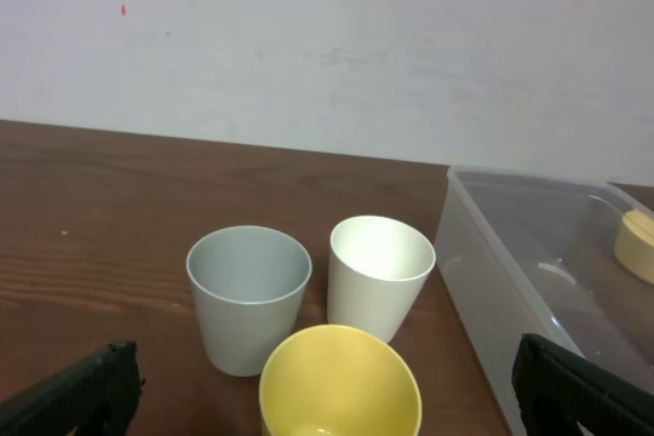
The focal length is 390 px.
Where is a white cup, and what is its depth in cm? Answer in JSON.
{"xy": [382, 256], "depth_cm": 32.2}
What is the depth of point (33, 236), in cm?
36.5
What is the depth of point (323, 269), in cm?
38.4
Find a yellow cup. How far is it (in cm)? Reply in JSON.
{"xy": [338, 388], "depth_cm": 22.6}
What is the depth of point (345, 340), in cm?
21.3
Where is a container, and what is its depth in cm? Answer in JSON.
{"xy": [613, 314], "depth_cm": 36.5}
